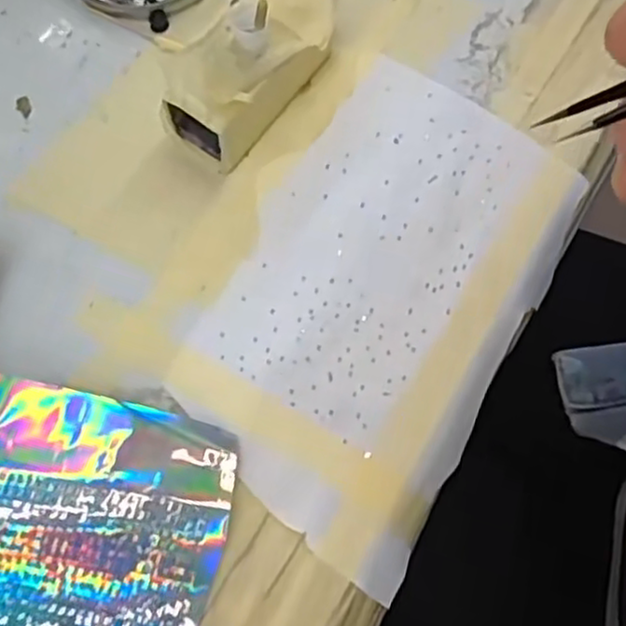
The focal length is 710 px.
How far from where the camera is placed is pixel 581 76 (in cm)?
30.9

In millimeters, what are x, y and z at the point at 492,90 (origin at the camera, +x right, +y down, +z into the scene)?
(80, -100, 307)

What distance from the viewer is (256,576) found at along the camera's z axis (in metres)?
0.240

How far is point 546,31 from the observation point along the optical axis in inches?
12.36

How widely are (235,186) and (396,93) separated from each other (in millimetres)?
85

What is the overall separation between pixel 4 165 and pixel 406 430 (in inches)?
7.73

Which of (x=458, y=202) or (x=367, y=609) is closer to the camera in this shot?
(x=367, y=609)

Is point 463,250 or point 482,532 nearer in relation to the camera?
point 463,250

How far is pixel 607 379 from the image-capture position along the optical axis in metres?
0.443

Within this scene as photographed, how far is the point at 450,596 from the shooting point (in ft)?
1.403

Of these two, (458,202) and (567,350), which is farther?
(567,350)

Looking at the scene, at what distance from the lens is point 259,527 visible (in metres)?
0.246

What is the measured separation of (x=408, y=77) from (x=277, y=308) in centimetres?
12.2

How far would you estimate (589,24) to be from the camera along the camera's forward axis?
1.028 feet

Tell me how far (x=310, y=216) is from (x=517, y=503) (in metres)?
0.251

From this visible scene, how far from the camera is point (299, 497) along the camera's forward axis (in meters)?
0.250

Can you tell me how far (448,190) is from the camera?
0.289 metres

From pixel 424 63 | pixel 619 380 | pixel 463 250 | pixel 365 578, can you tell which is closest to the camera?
pixel 365 578

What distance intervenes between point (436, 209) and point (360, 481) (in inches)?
4.39

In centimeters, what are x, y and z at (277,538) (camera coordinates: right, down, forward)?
(-1.2, 7.4, 24.5)

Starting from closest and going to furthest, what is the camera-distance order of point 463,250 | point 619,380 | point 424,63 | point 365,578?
point 365,578
point 463,250
point 424,63
point 619,380

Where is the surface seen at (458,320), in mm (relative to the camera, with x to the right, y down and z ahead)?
(55, 2, 271)

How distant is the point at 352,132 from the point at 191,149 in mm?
69
